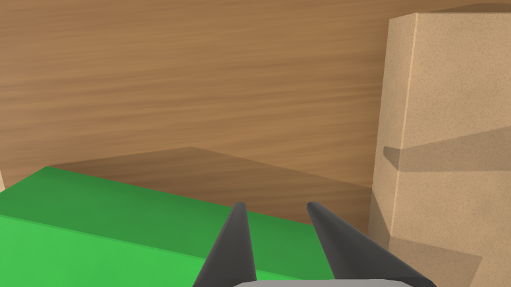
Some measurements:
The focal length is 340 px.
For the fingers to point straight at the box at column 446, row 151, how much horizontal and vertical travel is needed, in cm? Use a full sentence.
Lining up the fingers on the box at column 446, row 151 means moving them 10.9 centimeters right and 1.8 centimeters up.
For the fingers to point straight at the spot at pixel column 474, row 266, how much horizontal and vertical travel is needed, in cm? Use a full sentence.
Lining up the fingers on the spot at pixel column 474, row 266 means moving them 13.9 centimeters right and 6.2 centimeters down.
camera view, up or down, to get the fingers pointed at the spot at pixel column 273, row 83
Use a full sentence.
To line up on the spot at pixel column 273, row 83, the camera view shows the gripper should go up.
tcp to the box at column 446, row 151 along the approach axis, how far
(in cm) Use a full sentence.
The axial distance from the jaws to the box at column 446, row 151 is 3.9 centimeters.
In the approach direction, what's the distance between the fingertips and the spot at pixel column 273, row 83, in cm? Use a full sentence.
Projected onto the approach axis, the distance from the fingertips to the spot at pixel column 273, row 83 comes to 7.7 centimeters.
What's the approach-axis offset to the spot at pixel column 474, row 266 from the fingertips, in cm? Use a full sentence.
Along the tool axis, the spot at pixel column 474, row 266 sits beyond the tool tip by 3.7 centimeters.
